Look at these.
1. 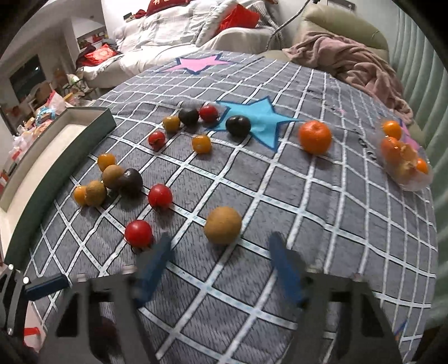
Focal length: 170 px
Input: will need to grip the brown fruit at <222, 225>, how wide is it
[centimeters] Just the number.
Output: 2.4
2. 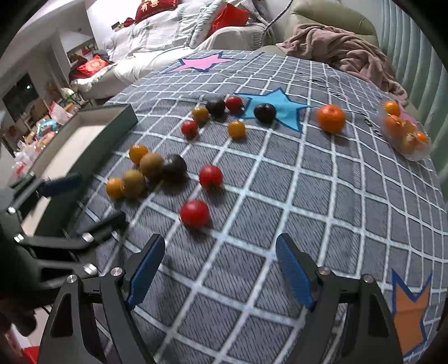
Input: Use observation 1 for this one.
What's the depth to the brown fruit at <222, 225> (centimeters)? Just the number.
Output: 11.1
